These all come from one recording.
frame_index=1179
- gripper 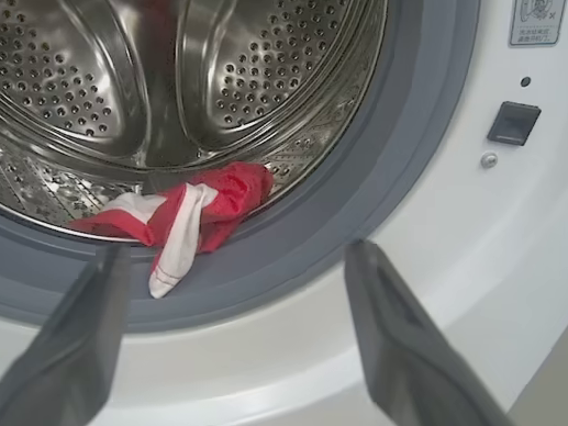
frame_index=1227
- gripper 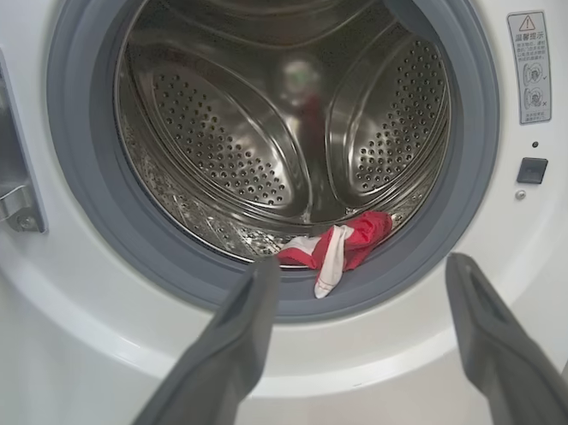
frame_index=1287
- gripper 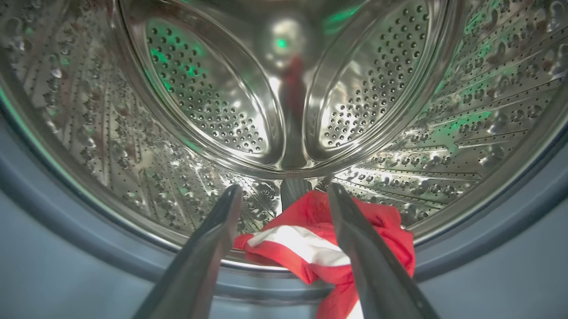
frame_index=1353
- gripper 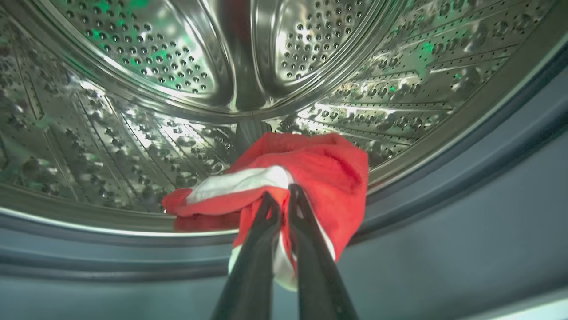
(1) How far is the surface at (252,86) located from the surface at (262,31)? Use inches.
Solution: 3.3
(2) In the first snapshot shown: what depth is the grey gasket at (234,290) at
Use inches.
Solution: 12.5
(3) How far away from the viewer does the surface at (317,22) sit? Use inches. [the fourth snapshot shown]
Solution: 12.4
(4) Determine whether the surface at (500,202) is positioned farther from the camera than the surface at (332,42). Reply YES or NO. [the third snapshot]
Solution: NO
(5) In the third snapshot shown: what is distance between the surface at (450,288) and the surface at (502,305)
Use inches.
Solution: 0.9
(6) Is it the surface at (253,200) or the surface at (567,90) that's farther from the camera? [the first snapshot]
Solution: surface at (253,200)
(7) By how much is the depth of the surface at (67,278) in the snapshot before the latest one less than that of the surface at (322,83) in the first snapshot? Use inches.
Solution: 20.1
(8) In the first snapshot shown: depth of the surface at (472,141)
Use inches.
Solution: 11.5
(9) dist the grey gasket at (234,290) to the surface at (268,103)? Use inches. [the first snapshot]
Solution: 14.2
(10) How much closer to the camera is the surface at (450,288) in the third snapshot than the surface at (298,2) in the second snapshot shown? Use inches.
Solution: 18.8
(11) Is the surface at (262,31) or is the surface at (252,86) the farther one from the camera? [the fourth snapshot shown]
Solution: surface at (252,86)
